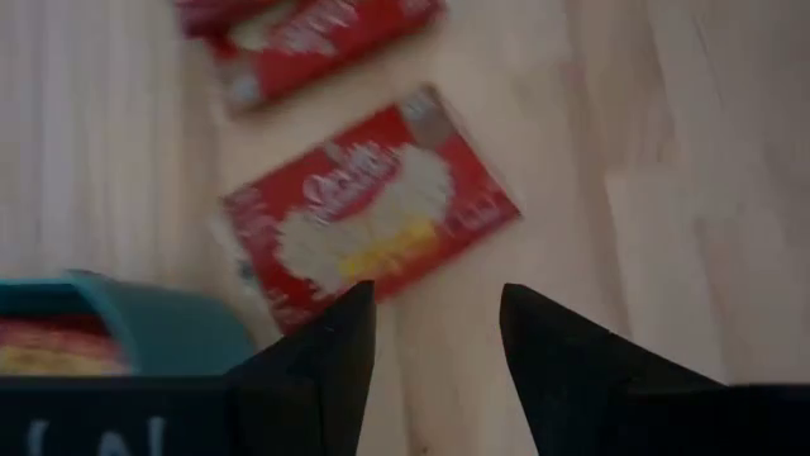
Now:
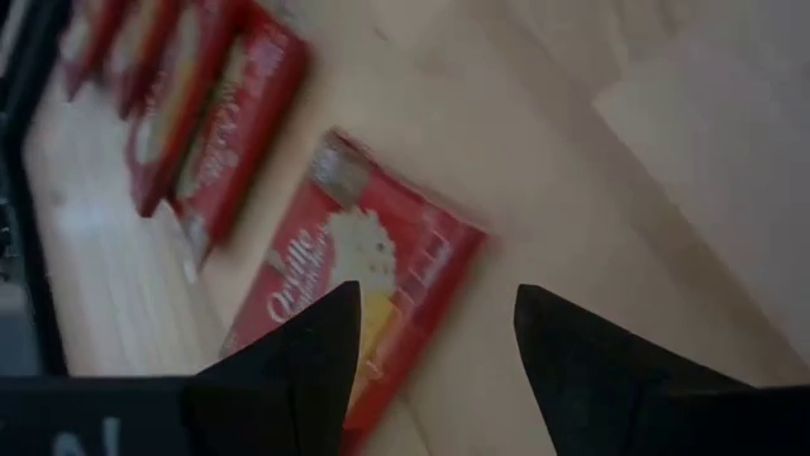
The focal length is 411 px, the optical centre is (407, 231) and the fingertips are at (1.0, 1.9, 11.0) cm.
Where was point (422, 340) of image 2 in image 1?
[439, 262]
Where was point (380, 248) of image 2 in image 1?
[440, 188]
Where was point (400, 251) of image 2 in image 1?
[456, 198]
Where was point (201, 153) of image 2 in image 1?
[286, 21]
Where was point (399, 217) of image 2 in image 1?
[466, 176]
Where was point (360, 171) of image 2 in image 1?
[445, 128]
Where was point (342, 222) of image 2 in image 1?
[415, 154]
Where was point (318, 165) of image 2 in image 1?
[410, 104]
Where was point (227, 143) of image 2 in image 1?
[326, 33]
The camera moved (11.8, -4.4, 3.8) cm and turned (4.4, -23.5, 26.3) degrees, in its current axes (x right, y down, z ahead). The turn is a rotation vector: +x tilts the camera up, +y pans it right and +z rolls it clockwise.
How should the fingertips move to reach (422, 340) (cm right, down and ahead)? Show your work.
Same point in image 1: (439, 262)
Lens distortion: small
Corrected for the turn = (439, 262) rotated by (-4.4, 23.5, -26.3) degrees = (640, 237)
Shift in x = 640 - 422 = 218 px
Pixels from centre = 640 - 407 = 233 px
Depth = (focal length * move right - pixels from centre * move ahead) / shift = (411 * 11.8 - 233 * 3.8) / 218 = (4849.8 - 885.4) / 218 = 3964.4 / 218 = 18.2 cm
Right of the camera = (x - centre x) * depth / focal length = (422 - 407) * 18.2 / 411 = 0.7 cm
Down from the camera = (y - centre y) * depth / focal length = (340 - 231) * 18.2 / 411 = 4.8 cm
Offset = (right, down, depth) - fingertips = (0.7, 4.8, 18.2) - (1.0, 1.9, 11.0) = (-0.3, 2.9, 7.2) cm
Would closing now pinch that exact spot? no
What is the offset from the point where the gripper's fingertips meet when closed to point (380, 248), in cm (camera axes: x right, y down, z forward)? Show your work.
Same point in image 1: (440, 188)
Lens distortion: small
Corrected for the turn = (440, 188) rotated by (-4.4, 23.5, -26.3) degrees = (600, 163)
Shift in x = 600 - 380 = 220 px
Pixels from centre = 600 - 407 = 193 px
Depth = (focal length * move right - pixels from centre * move ahead) / shift = (411 * 11.8 - 193 * 3.8) / 220 = (4849.8 - 733.4) / 220 = 4116.4 / 220 = 18.7 cm
Right of the camera = (x - centre x) * depth / focal length = (380 - 407) * 18.7 / 411 = -1.2 cm
Down from the camera = (y - centre y) * depth / focal length = (248 - 231) * 18.7 / 411 = 0.8 cm
Offset = (right, down, depth) - fingertips = (-1.2, 0.8, 18.7) - (1.0, 1.9, 11.0) = (-2.2, -1.1, 7.7) cm
Would closing now pinch that exact spot? no
